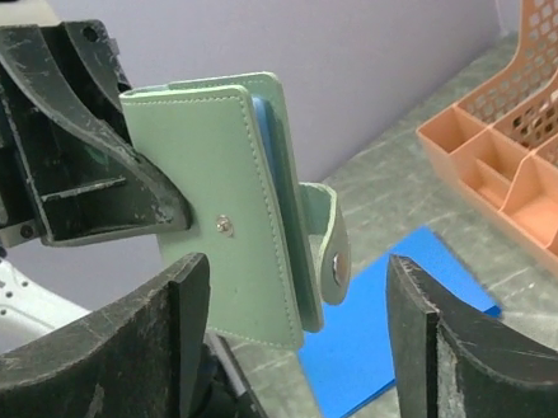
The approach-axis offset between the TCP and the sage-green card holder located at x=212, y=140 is 5.9 cm.
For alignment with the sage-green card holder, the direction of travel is left.
